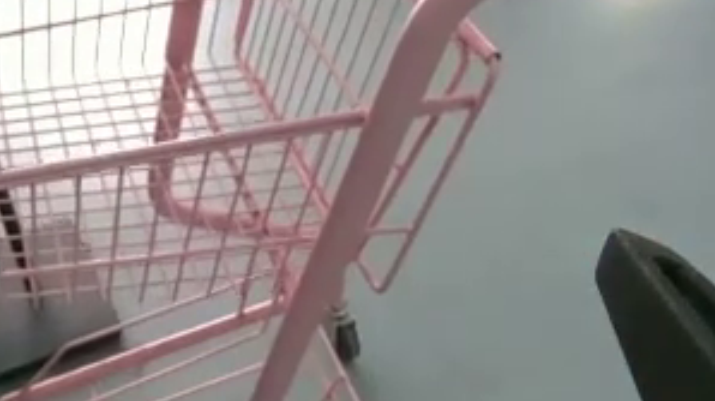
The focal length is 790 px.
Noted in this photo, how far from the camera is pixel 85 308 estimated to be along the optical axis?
1264 mm

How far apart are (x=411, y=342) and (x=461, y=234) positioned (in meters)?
0.275

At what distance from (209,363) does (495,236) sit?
23.45 inches

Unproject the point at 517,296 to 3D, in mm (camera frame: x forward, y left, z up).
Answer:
(1399, -265, -168)

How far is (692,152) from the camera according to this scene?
68.81 inches

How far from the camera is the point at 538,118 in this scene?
177.3 cm

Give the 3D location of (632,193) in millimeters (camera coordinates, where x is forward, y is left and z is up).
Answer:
(1638, -519, 7)

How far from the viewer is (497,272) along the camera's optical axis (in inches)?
56.55

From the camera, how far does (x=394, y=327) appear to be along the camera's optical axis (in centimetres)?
131.9

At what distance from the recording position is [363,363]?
125.8 cm

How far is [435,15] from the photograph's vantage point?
447 millimetres

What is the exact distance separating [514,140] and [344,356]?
2.239ft

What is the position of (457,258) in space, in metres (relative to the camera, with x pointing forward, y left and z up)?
(1.450, -0.170, -0.107)

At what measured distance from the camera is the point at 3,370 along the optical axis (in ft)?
3.803

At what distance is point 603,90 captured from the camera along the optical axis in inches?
73.97
